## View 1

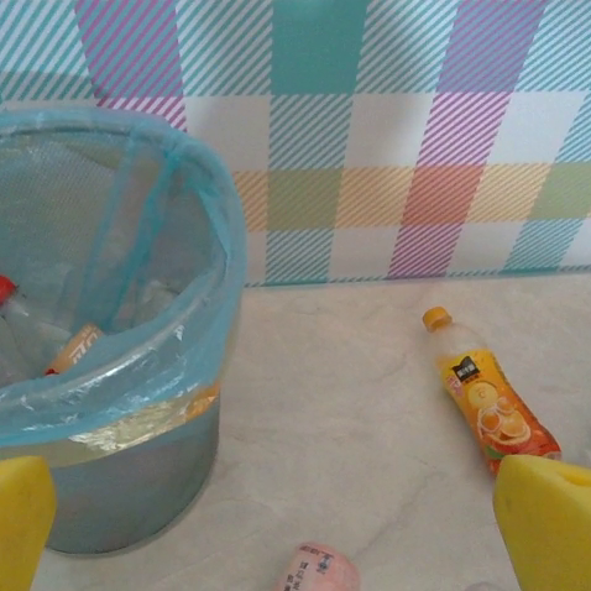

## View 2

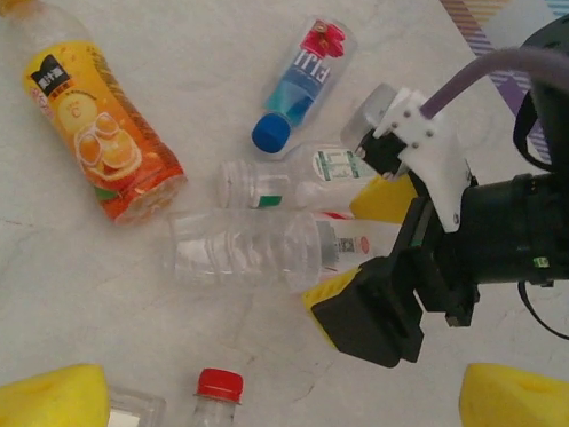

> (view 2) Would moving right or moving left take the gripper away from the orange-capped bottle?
right
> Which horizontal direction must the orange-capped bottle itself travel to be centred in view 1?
left
